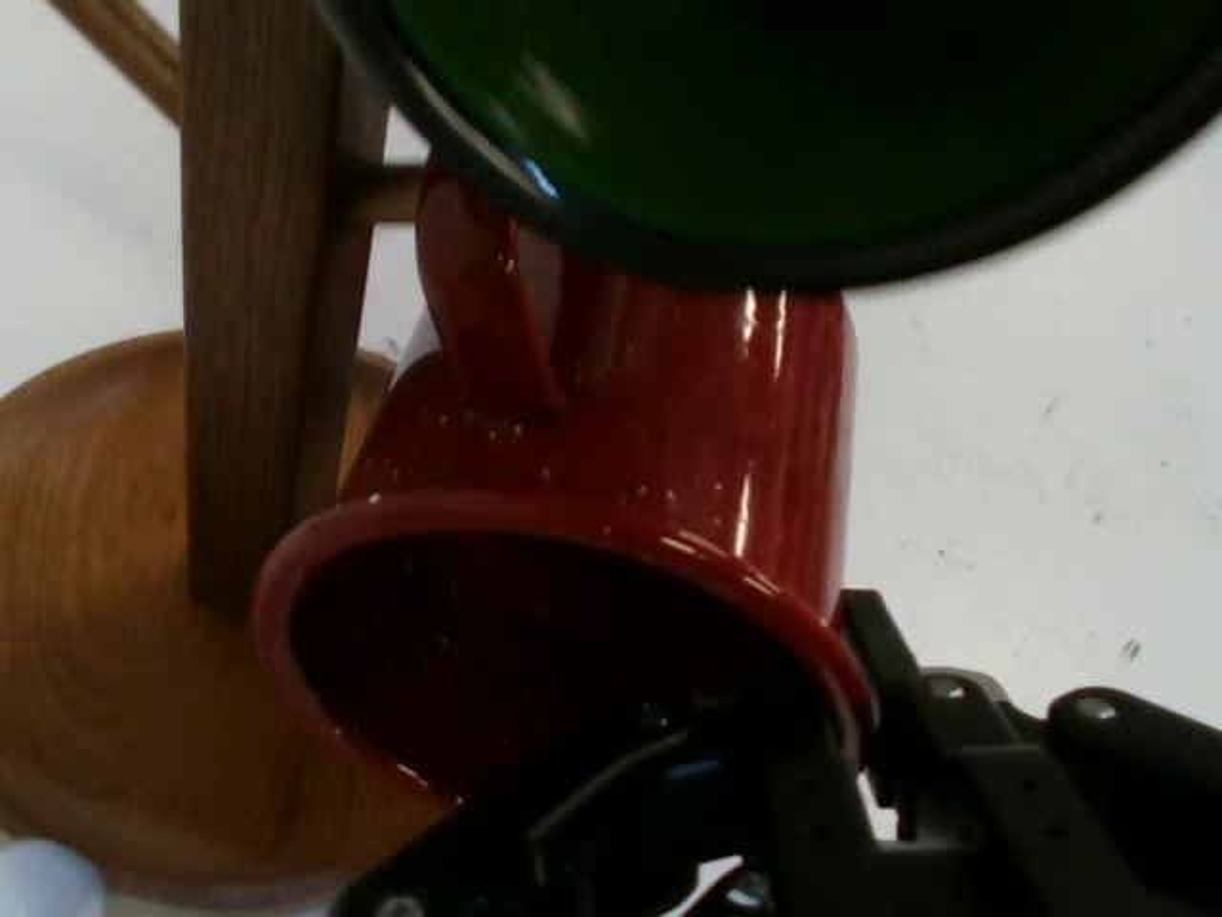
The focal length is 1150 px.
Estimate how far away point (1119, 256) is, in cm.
47.8
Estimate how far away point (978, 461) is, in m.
0.381
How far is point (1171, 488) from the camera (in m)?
0.399
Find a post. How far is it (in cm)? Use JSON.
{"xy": [258, 289], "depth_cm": 17.6}
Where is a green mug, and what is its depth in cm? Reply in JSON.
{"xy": [802, 117], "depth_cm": 11.3}
